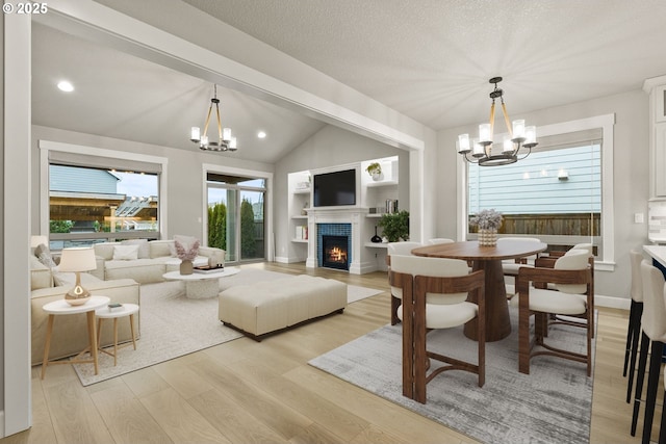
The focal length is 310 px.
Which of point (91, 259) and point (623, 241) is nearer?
point (91, 259)

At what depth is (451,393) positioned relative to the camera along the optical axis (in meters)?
1.97

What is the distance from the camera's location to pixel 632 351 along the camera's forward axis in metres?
1.96

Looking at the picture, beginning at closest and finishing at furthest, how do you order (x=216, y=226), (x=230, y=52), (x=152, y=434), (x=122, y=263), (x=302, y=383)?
(x=152, y=434) → (x=302, y=383) → (x=230, y=52) → (x=122, y=263) → (x=216, y=226)

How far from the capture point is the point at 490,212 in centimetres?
323

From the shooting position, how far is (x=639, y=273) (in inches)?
79.5

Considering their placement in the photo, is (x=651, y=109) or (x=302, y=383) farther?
(x=651, y=109)

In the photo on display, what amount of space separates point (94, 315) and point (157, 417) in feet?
3.25

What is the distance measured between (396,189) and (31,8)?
19.2 feet

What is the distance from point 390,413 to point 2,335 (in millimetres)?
2073

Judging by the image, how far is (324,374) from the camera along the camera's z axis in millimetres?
2232

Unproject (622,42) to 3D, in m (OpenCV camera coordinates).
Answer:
(2.62, -1.63, 2.84)

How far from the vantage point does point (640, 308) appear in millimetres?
2043

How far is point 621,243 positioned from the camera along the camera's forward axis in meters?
4.00

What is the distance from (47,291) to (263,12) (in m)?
2.80

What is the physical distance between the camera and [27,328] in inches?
65.1

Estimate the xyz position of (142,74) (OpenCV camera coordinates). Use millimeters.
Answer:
(-2800, -2167, 4605)

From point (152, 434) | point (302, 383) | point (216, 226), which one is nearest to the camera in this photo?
point (152, 434)

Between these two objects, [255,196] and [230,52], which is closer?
[230,52]

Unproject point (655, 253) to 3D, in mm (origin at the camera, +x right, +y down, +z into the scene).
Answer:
(2189, 212, 2135)

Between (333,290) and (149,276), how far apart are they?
3.49 m

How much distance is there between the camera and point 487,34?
109 inches

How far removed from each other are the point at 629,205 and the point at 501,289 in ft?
8.40
